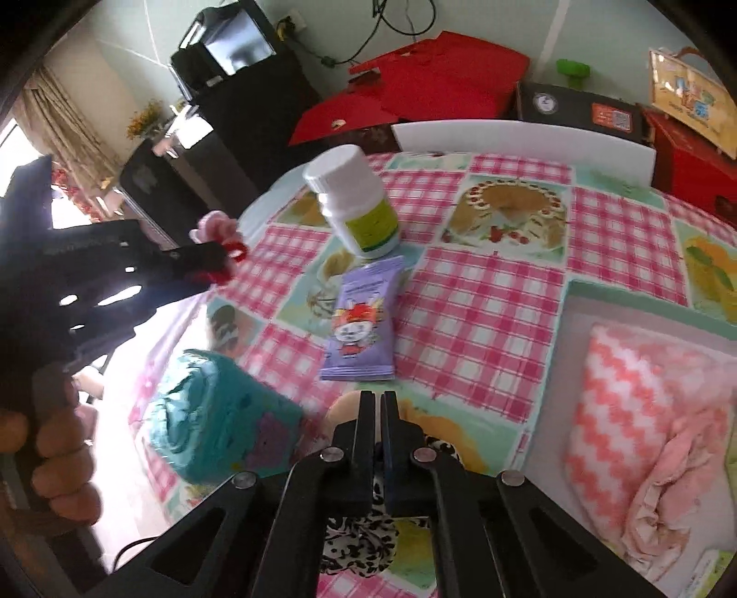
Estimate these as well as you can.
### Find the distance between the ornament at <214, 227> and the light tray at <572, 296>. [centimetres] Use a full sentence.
A straight line from the ornament at <214, 227> to the light tray at <572, 296> would be 22.9 centimetres long.

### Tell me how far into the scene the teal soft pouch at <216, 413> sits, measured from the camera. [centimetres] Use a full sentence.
The distance from the camera to the teal soft pouch at <216, 413> is 12.5 centimetres.

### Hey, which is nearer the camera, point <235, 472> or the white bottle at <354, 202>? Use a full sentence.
Of point <235, 472> and the white bottle at <354, 202>, the one in front from the camera's view is point <235, 472>.

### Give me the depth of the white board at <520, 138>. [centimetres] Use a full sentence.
The estimated depth of the white board at <520, 138> from the camera is 27.6 centimetres.

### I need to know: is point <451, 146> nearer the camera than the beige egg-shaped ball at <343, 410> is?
no

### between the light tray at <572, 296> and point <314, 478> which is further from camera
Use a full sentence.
When the light tray at <572, 296> and point <314, 478> are compared by camera distance, the farther is the light tray at <572, 296>.

